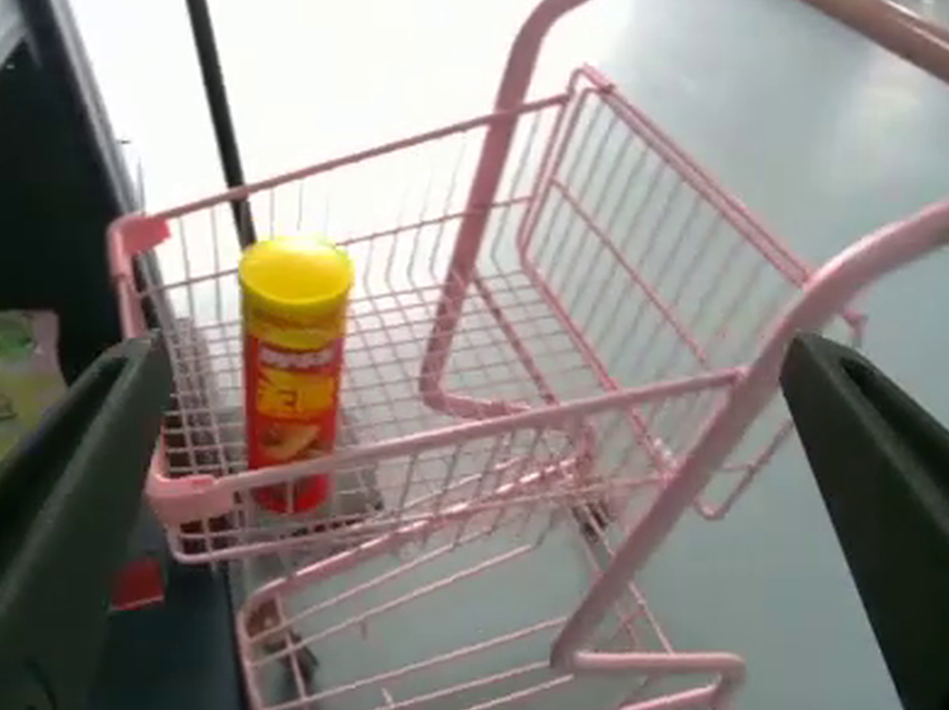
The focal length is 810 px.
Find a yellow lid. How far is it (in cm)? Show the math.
Pixel: (298, 268)
Edge pixels: (239, 275), (351, 275)
Size in the image = 351 - 239 = 112 px
True size ≈ 6.7 cm
Distance from the camera = focal length * true size / size in the image = 810 * 6.7 / 112 = 48.5 cm
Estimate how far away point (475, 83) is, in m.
2.39
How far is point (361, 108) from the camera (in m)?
2.31
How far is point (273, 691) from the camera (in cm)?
106.9
